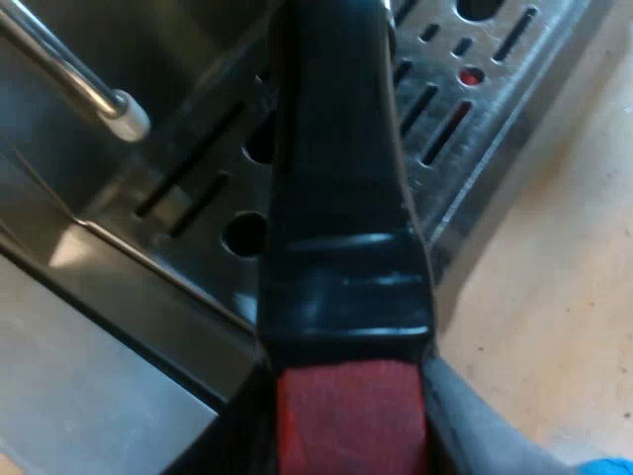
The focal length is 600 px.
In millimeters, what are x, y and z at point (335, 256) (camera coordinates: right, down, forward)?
(2, 1, 87)

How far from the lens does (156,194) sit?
23.3cm

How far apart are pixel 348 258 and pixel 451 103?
17.8 centimetres

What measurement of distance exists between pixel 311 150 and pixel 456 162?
5.94 inches

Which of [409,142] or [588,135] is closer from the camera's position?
[409,142]

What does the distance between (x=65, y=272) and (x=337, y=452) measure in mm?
178

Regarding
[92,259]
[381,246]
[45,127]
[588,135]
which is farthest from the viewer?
[588,135]

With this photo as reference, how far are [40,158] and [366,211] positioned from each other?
156 mm

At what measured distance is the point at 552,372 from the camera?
253 millimetres

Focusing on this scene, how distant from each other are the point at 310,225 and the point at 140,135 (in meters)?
0.148

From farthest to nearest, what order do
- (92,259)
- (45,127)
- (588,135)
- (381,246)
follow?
(588,135)
(92,259)
(45,127)
(381,246)

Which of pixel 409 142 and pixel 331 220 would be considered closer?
pixel 331 220

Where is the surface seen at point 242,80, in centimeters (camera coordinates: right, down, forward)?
(-3.5, -7.3, 25.5)

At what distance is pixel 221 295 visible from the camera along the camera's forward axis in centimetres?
21.4

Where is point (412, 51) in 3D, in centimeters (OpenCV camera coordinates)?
(3.8, -8.6, 25.9)

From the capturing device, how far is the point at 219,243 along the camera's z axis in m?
0.223

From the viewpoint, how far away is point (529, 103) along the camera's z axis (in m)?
0.249

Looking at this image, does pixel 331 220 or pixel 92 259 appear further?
pixel 92 259

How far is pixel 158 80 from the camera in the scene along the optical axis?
0.231m

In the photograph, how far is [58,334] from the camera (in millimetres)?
219

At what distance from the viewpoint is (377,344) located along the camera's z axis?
83mm

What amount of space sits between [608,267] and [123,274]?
0.685ft

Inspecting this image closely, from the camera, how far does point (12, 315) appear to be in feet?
0.731
